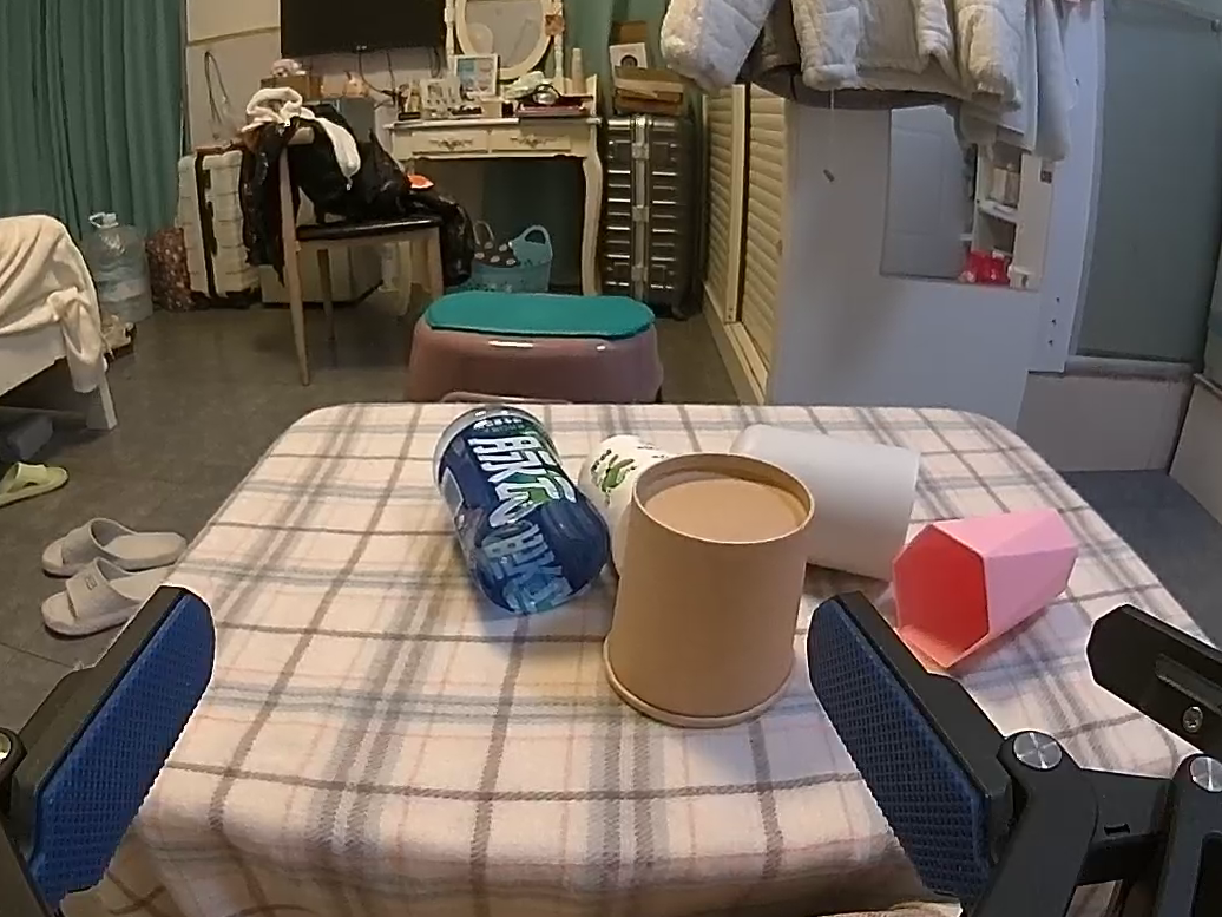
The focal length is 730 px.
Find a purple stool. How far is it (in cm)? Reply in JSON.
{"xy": [536, 349], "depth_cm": 89.6}
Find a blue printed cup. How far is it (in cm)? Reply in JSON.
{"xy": [523, 525], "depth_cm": 32.0}
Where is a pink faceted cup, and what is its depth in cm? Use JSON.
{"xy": [985, 567], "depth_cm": 25.8}
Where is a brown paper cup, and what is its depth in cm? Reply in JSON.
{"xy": [708, 602], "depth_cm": 25.3}
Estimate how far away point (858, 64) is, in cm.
101.2
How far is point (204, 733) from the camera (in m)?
0.265
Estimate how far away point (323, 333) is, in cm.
249.1
